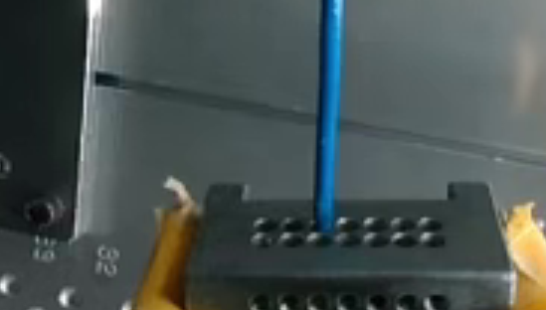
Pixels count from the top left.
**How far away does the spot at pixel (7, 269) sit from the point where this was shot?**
28.6 cm

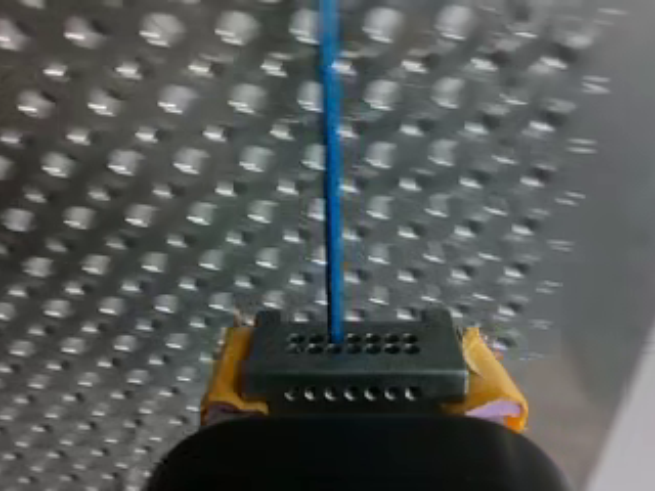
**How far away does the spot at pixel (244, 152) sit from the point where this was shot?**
19.2 cm

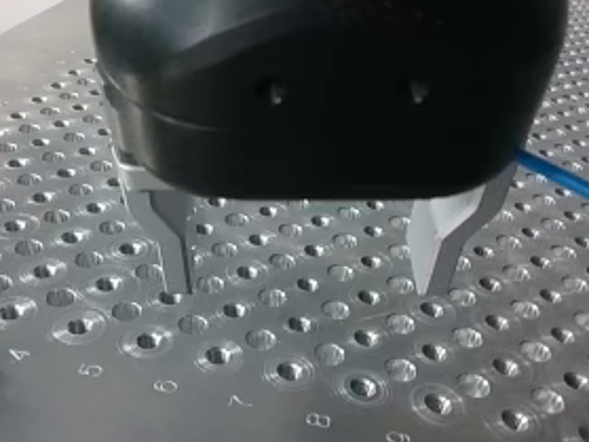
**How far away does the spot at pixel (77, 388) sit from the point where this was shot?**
15.8 cm

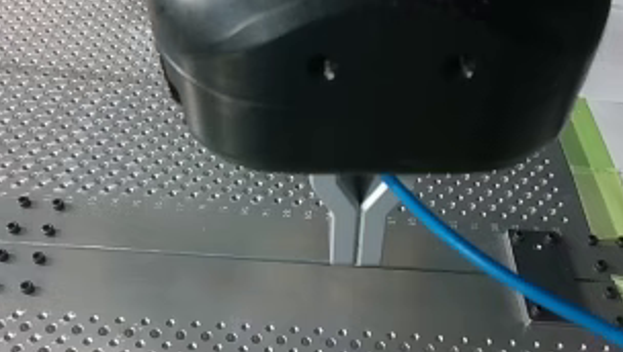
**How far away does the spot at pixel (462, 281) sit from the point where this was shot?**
54.7 cm

